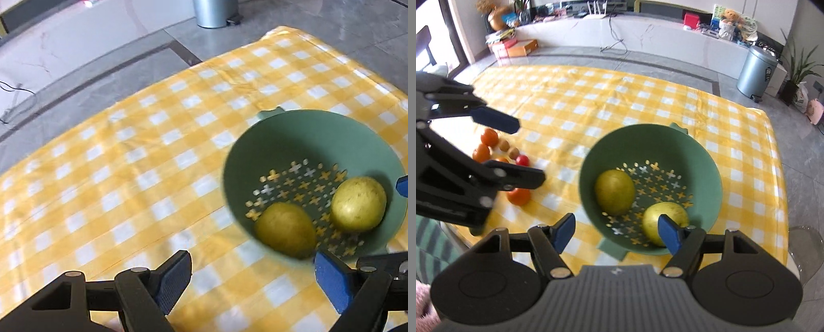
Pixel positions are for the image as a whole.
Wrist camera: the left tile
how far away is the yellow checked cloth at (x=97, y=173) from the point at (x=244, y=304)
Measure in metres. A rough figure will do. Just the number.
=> 0.30
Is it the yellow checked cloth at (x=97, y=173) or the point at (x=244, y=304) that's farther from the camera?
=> yellow checked cloth at (x=97, y=173)
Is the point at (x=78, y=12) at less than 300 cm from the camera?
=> yes
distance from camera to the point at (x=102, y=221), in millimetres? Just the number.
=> 399
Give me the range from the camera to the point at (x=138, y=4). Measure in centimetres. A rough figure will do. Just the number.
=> 149
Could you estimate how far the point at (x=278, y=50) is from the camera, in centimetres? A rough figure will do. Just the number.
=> 58
